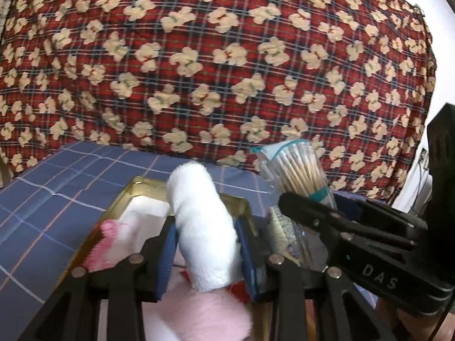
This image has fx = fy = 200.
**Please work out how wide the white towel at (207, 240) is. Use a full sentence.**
To fit around the white towel at (207, 240), the fingers should spread 3.0 centimeters.

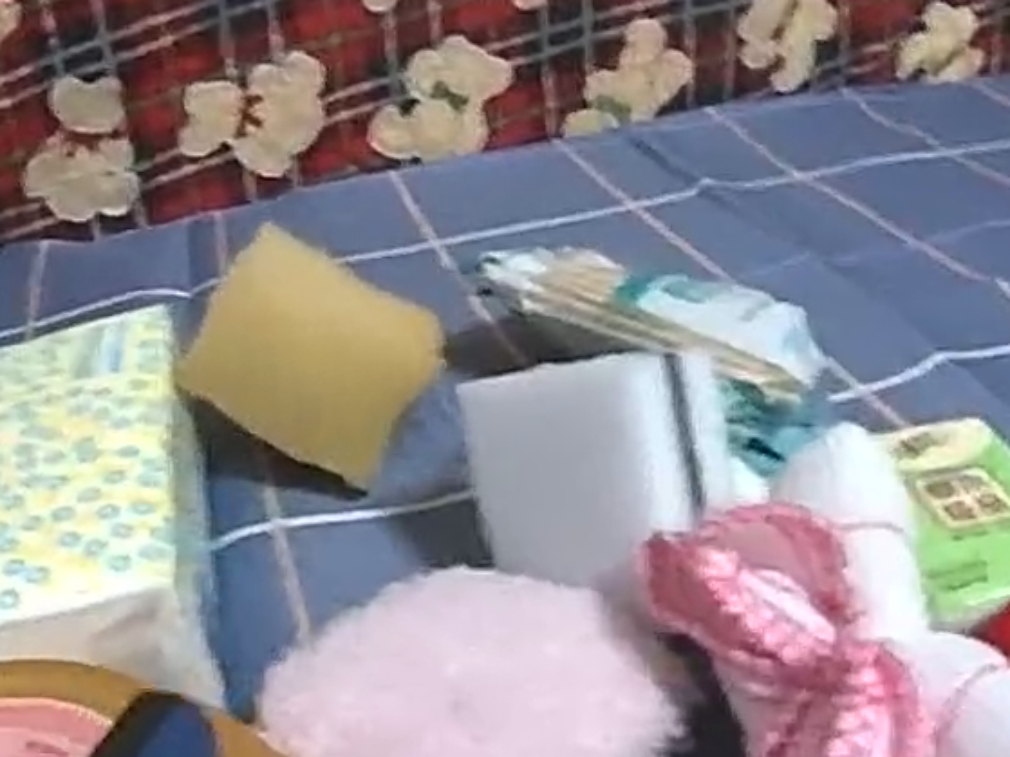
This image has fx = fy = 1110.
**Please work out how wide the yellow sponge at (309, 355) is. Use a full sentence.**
To fit around the yellow sponge at (309, 355), the fingers should spread 5.9 centimeters.

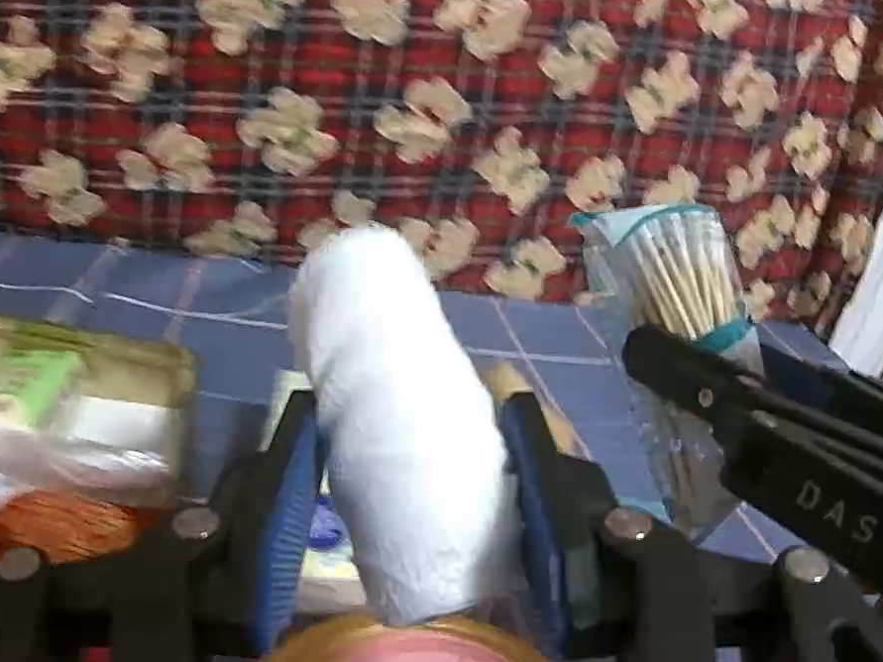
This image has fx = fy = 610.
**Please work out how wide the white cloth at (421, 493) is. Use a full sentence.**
To fit around the white cloth at (421, 493), the fingers should spread 3.0 centimeters.

